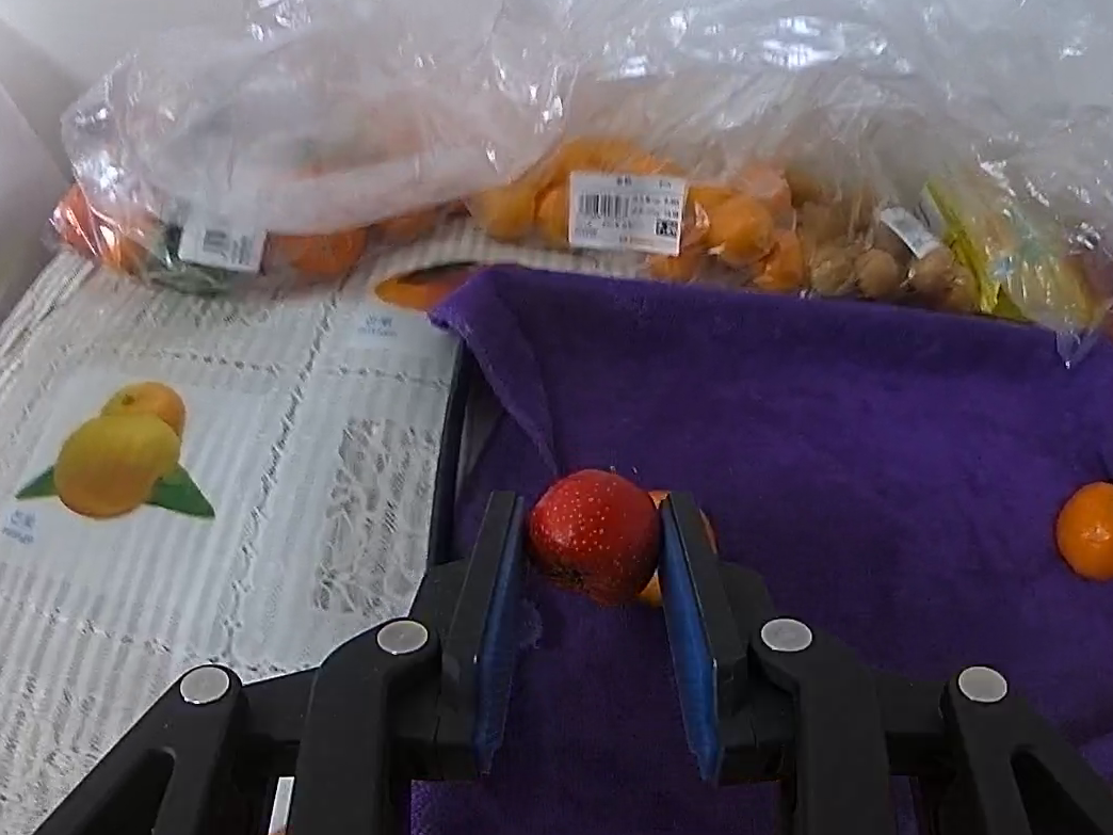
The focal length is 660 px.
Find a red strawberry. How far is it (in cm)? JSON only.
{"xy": [592, 534], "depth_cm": 10.6}
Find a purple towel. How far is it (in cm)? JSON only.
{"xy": [815, 414], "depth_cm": 25.9}
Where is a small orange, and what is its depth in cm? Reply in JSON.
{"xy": [1100, 531], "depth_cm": 19.4}
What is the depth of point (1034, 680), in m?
0.171
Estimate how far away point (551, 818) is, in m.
0.134
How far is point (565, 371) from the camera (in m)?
0.251
